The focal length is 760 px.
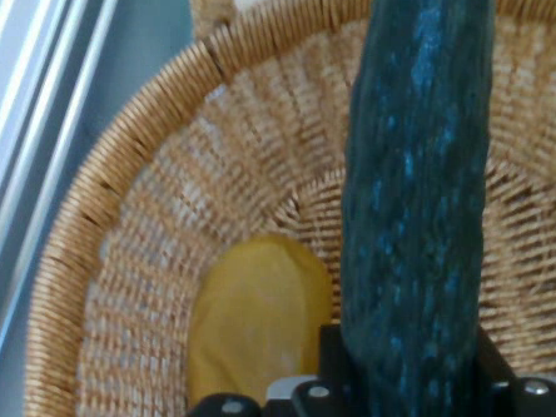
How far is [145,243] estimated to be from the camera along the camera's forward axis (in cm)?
32.1

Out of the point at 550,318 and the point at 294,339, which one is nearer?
the point at 294,339

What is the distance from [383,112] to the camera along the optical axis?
0.499 feet

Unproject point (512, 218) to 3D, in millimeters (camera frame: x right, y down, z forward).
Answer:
(93, 4, 305)

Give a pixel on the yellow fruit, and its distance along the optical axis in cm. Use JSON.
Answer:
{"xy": [254, 318], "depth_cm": 26.6}

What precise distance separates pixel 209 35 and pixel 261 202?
3.11 inches

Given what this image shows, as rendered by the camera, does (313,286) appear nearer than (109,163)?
Yes

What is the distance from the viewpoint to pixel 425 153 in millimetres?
149

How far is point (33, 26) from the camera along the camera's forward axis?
19.56 inches

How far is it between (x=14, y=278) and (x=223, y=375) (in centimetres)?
25.0

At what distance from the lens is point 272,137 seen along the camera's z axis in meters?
0.336

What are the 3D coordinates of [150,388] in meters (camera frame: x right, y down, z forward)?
(-0.053, 0.075, 0.313)

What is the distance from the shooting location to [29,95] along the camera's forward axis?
474 mm

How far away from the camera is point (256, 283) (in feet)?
0.889

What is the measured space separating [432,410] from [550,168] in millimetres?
179

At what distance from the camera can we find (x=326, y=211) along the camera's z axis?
33.2 cm

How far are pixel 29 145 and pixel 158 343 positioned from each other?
0.205 metres

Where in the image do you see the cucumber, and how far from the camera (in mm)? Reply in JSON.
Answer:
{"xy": [423, 187], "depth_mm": 150}

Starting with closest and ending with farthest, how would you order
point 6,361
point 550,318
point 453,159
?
point 453,159 < point 550,318 < point 6,361
